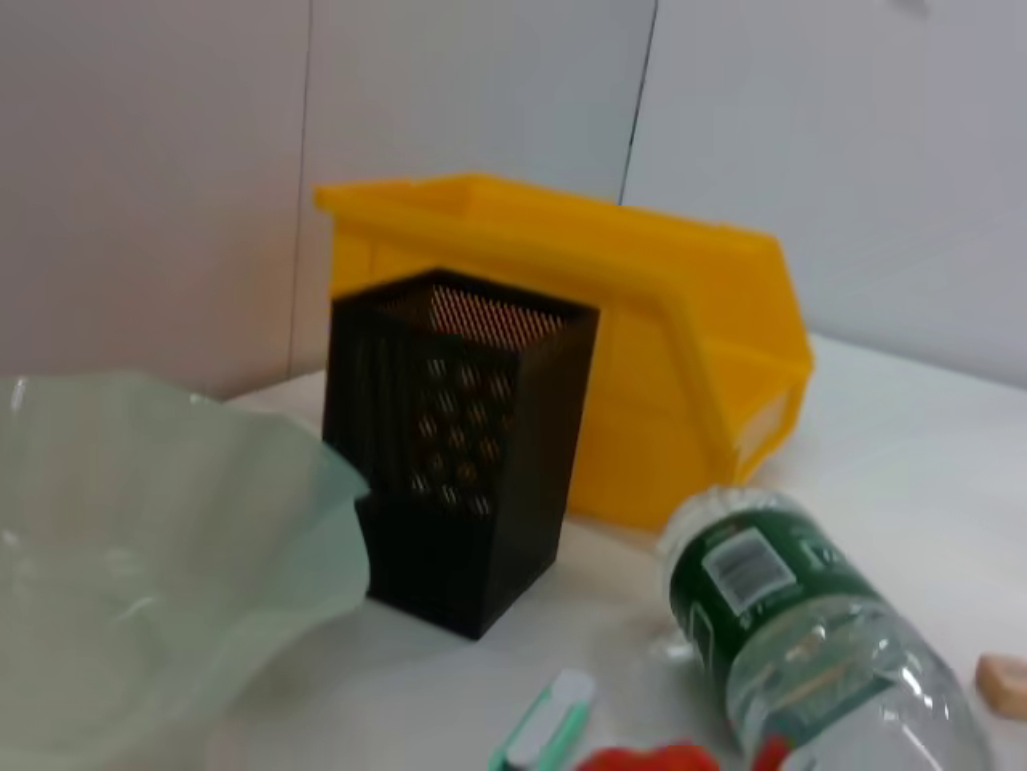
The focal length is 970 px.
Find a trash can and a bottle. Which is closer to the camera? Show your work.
Trash can: pixel (642, 370), depth ≈ 39.9 cm
Bottle: pixel (803, 644), depth ≈ 27.2 cm
Comparison: 27.2 < 39.9
Answer: bottle
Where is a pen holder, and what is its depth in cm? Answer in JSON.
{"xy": [458, 452], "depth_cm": 32.2}
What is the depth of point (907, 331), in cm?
78.3
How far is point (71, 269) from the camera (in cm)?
41.8
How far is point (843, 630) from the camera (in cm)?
27.1
